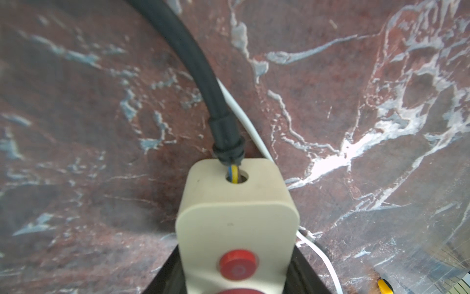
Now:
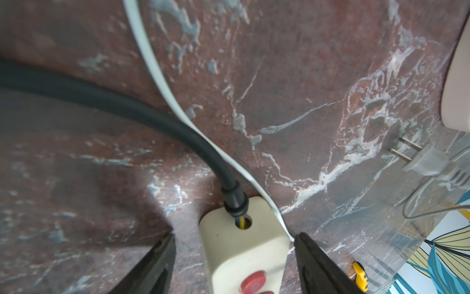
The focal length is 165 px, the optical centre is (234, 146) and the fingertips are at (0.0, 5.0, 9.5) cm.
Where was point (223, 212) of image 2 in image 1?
[216, 163]
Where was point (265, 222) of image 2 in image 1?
[265, 183]
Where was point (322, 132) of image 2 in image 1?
[349, 79]
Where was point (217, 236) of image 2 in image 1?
[198, 181]
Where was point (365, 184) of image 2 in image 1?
[400, 171]
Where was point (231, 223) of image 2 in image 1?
[221, 174]
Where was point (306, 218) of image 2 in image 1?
[322, 201]
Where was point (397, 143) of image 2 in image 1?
[448, 120]
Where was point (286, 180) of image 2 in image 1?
[299, 140]
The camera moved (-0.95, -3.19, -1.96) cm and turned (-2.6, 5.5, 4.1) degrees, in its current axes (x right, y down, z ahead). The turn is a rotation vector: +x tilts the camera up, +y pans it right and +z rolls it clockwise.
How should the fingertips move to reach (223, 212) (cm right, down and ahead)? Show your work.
Same point in image 1: (216, 163)
Lens distortion: small
Without the rotation = (216, 163) rotated by (2.6, -5.5, -4.1) degrees = (201, 157)
Parallax in y = 157 - 212 = -55 px
Pixels from centre = 157 - 146 = 11 px
Depth = (focal length * move down - pixels from centre * move ahead) / parallax = (165 * (-3.19) - 11 * (-1.96)) / (-55) = (-526.35 - (-21.56)) / (-55) = -504.79 / (-55) = 9.2 cm
Right of the camera ≈ -0.6 cm
Down from the camera ≈ 3.5 cm
Offset = (right, down, depth) - fingertips = (-0.6, 3.5, 9.2) - (0.0, 5.0, 9.5) = (-0.6, -1.5, -0.3) cm
Between the fingers? maybe
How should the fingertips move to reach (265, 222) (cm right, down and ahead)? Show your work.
Same point in image 1: (265, 183)
Lens distortion: small
Without the rotation = (265, 183) rotated by (2.6, -5.5, -4.1) degrees = (251, 173)
Parallax in y = 173 - 222 = -49 px
Pixels from centre = 173 - 146 = 27 px
Depth = (focal length * move down - pixels from centre * move ahead) / parallax = (165 * (-3.19) - 27 * (-1.96)) / (-49) = (-526.35 - (-52.92)) / (-49) = -473.43 / (-49) = 9.7 cm
Right of the camera ≈ 1.8 cm
Down from the camera ≈ 4.2 cm
Offset = (right, down, depth) - fingertips = (1.8, 4.2, 9.7) - (0.0, 5.0, 9.5) = (1.8, -0.8, 0.2) cm
Between the fingers? maybe
